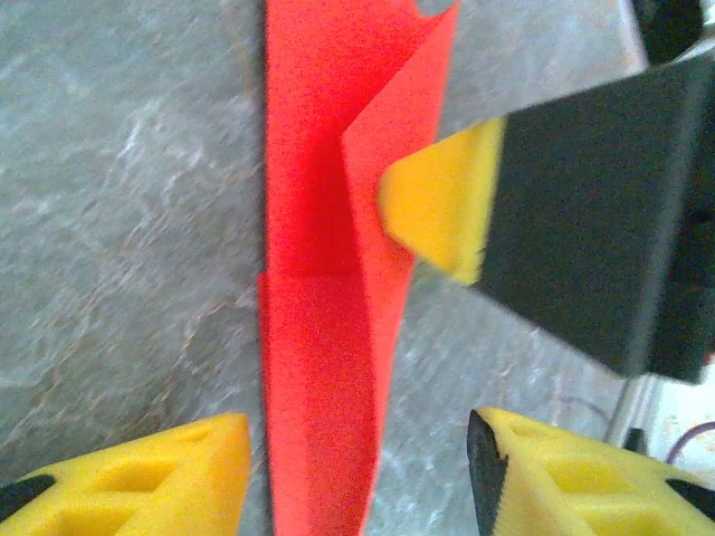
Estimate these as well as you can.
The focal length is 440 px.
**Need the left-right offset of the thin folded bright red paper @ <318, 369> wrt the fingertips.**
It's 1.1 cm left.

**What's the forward offset of the thin folded bright red paper @ <318, 369> from the fingertips along the tool axis?**
Approx. 3.1 cm.

